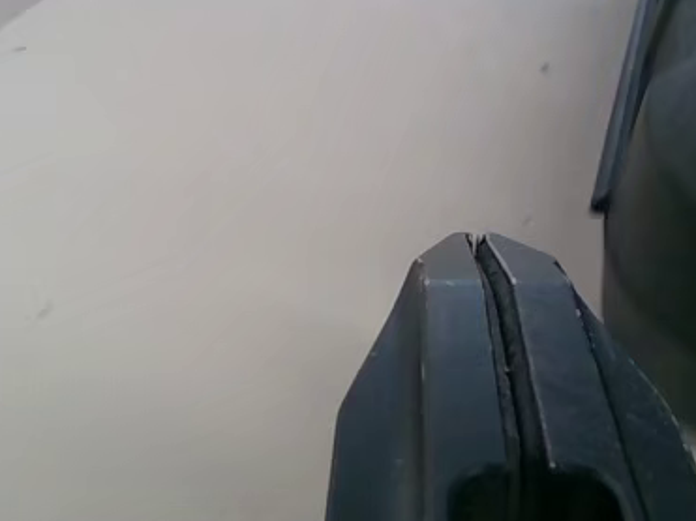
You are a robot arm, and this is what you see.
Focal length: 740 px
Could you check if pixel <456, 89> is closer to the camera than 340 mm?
yes
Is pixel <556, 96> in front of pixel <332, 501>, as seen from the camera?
no
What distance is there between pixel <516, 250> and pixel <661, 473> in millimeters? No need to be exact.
30
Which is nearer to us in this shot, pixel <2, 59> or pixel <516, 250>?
pixel <516, 250>
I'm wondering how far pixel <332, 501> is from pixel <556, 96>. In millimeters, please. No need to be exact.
144
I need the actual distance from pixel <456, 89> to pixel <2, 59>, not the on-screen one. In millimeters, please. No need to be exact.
134
